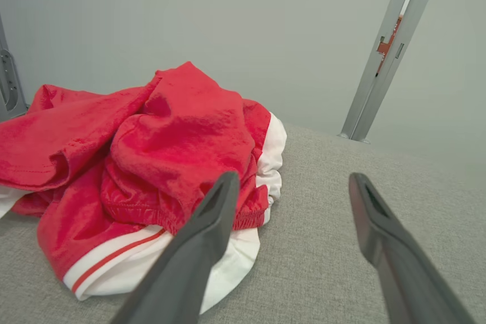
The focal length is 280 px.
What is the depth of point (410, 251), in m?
0.07
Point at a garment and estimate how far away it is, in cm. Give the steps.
Pixel: (106, 164)
Opposite edges: (59, 278), (164, 71)
Size in pixels = √((164 - 59)² + (278 - 71)²) = 232 px
Physical size ≈ 17.1 cm
Distance = focal length × physical size / size in pixels = 280 × 17.1 / 232 = 20.6 cm
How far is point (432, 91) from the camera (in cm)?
68.3
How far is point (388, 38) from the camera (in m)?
0.63
